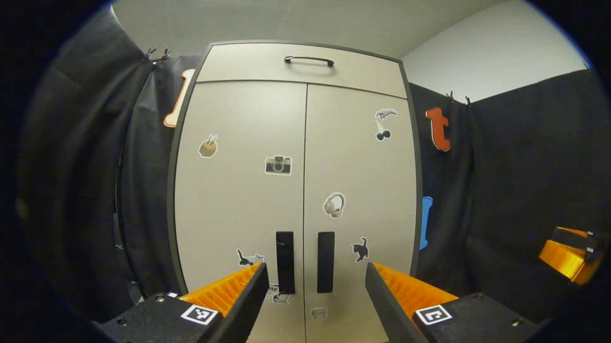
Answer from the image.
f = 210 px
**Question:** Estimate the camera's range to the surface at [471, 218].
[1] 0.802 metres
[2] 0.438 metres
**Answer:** 1

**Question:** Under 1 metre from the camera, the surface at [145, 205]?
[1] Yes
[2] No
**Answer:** 1

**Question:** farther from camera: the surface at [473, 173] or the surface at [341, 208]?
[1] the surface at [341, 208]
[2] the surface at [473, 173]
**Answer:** 2

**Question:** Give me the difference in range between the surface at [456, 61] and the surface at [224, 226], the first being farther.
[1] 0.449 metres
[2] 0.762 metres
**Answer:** 2

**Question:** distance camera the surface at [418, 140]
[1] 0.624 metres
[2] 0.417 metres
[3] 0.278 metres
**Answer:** 2

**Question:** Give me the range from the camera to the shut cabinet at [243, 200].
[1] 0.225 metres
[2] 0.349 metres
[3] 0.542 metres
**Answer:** 2

